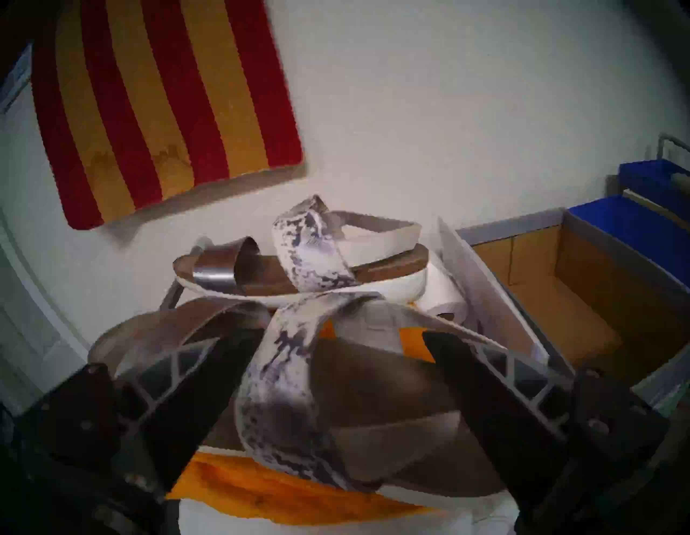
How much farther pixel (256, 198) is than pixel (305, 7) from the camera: 109 millimetres.
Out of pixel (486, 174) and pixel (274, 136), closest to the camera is pixel (274, 136).
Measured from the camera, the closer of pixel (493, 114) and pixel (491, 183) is pixel (493, 114).
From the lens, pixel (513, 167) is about 368 millimetres away.
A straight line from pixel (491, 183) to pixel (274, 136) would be 318 millimetres long.
